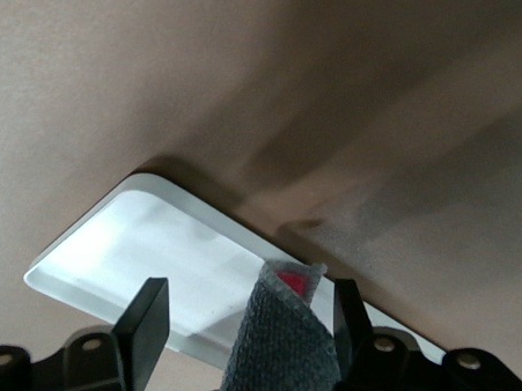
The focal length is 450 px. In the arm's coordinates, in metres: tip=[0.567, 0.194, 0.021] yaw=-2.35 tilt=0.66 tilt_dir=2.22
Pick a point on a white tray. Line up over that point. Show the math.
White tray: at (137, 252)
Going straight down, the gripper lands at: (250, 299)
Error right in the image ≈ -0.052 m
Error up in the image ≈ -0.009 m, after correcting for the viewing angle (in raw pixels, the point is above the landing spot)
Image right, in the arm's axes = (cos(yaw), sin(yaw)) = (cos(-2.35), sin(-2.35)) = (-0.703, -0.711)
Image up, in the arm's axes = (-sin(yaw), cos(yaw)) = (0.711, -0.703)
Move = error right * image right + error up * image up = -0.052 * (-0.703, -0.711) + (-0.009) * (0.711, -0.703) = (0.030, 0.043) m
New position = tip + move = (0.567, 0.194) + (0.030, 0.043) = (0.597, 0.237) m
Distance to move = sqrt(0.030^2 + 0.043^2) = 0.052 m
Lined up already (within 0.02 m)? 0.052 >= 0.02, so no
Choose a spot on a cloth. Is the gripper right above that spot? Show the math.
Cloth: at (281, 339)
Going straight down, the gripper lands at: (250, 299)
Error right in the image ≈ 0.014 m
Error up in the image ≈ 0.018 m, after correcting for the viewing angle (in raw pixels, the point is below the landing spot)
Image right, in the arm's axes = (cos(yaw), sin(yaw)) = (cos(-2.35), sin(-2.35)) = (-0.703, -0.711)
Image up, in the arm's axes = (-sin(yaw), cos(yaw)) = (0.711, -0.703)
Move = error right * image right + error up * image up = 0.014 * (-0.703, -0.711) + 0.018 * (0.711, -0.703) = (0.003, -0.023) m
New position = tip + move = (0.567, 0.194) + (0.003, -0.023) = (0.570, 0.171) m
Distance to move = sqrt(0.003^2 + (-0.023)^2) = 0.023 m
Lined up (within 0.02 m)? 0.023 >= 0.02, so no
